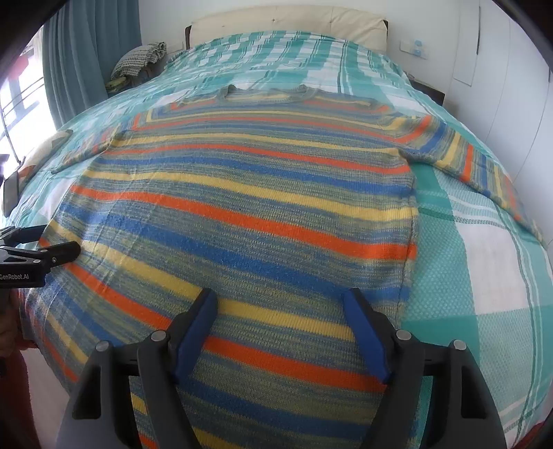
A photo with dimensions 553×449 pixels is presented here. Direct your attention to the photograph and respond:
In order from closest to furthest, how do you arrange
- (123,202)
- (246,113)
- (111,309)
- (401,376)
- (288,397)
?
(401,376)
(288,397)
(111,309)
(123,202)
(246,113)

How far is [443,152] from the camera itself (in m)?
0.18

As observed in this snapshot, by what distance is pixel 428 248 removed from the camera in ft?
0.37

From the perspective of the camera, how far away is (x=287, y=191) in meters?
0.14

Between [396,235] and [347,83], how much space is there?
42.3 cm

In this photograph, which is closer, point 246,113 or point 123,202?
point 123,202

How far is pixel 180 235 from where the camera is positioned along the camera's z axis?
12.1 cm

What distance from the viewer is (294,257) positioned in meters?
0.11

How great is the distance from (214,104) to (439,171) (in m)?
0.33

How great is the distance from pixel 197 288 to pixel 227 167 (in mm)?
102

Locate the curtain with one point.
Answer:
(90,51)

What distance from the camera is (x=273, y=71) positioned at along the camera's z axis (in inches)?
16.15

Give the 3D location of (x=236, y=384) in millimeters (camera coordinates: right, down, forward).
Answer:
(-19, 64, 75)

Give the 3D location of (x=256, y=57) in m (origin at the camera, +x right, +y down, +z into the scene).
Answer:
(-0.135, -1.048, 0.906)

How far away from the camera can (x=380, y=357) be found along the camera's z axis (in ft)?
0.20

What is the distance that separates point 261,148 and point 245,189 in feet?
0.20

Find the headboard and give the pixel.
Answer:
[287,19]

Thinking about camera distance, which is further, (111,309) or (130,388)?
(111,309)

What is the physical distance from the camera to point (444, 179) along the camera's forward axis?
153mm
